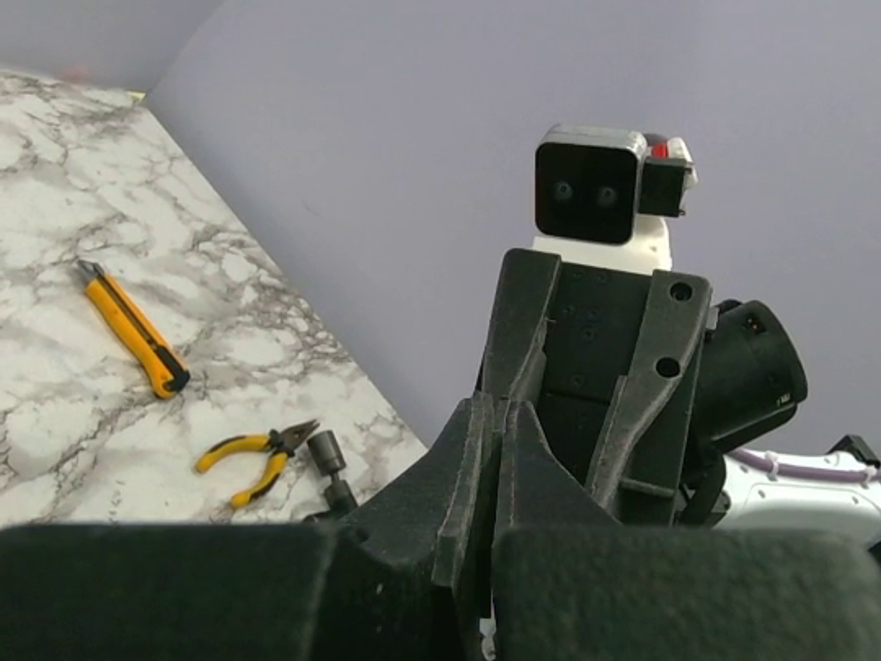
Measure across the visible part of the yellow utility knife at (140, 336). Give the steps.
Physical size ≈ 14.7 cm
Edges: (88, 261), (179, 391)
Size in pixels = √((179 − 88)² + (391 − 261)²) = 159 px
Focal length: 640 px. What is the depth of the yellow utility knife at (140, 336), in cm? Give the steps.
Distance from the camera = focal length × physical size / size in pixels = 640 × 14.7 / 159 = 59.2 cm
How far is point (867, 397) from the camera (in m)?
0.738
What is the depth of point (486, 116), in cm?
76.0
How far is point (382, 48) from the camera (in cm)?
76.7
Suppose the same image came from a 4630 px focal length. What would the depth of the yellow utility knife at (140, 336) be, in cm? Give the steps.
Distance from the camera = focal length × physical size / size in pixels = 4630 × 14.7 / 159 = 428.1 cm
